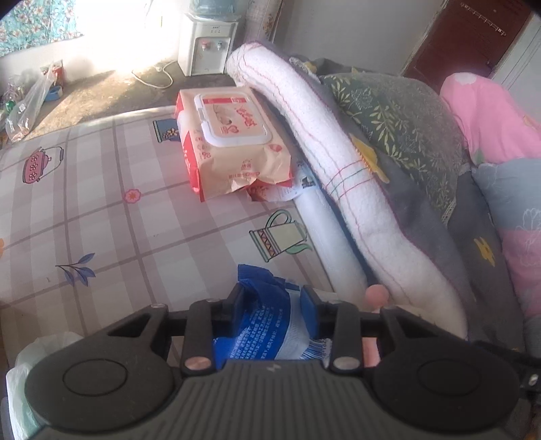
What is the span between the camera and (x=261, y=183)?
1.000 feet

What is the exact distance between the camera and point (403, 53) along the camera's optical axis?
186.3cm

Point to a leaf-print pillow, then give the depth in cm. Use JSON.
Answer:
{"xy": [399, 125], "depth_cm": 30.6}

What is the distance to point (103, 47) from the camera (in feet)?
3.082

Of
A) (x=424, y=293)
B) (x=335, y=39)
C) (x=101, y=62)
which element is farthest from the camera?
(x=335, y=39)

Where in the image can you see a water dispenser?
(208, 37)

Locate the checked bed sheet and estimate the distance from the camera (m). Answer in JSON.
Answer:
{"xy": [101, 210], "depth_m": 0.240}

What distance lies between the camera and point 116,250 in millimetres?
225

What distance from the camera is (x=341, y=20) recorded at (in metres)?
1.388

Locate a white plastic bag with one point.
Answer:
[30,359]

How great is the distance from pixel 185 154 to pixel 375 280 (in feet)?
0.817

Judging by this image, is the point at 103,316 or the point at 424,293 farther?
the point at 424,293

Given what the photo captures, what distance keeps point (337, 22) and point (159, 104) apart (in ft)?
4.876

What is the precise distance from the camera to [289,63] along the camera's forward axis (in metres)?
0.298

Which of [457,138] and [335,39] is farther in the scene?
[335,39]

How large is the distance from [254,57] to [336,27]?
180.0 centimetres

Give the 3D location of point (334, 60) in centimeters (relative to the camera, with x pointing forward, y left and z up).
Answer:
(174.4, -52.4, 145.6)

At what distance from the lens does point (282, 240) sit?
281mm

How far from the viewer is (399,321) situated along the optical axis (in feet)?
0.271

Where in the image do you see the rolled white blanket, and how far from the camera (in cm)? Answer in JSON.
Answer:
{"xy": [338, 162], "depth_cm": 25.6}

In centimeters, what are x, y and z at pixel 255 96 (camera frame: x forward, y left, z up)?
(32.4, 2.5, 19.2)

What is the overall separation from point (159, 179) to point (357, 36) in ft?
7.204
